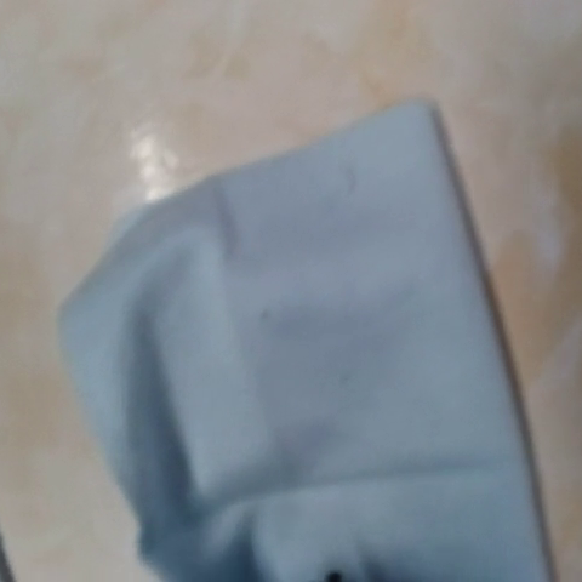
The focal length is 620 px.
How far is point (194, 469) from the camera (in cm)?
10.6
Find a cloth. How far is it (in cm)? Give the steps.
Pixel: (283, 346)
Edges: (103, 448), (498, 335)
Size in the image = sqrt((498 - 103)**2 + (448 - 335)**2) = 411 px
Actual size ~ 7.2 cm
Depth = focal length * actual size / size in the image = 620 * 7.2 / 411 = 10.9 cm
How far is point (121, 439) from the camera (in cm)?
10.7
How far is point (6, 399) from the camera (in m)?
0.115
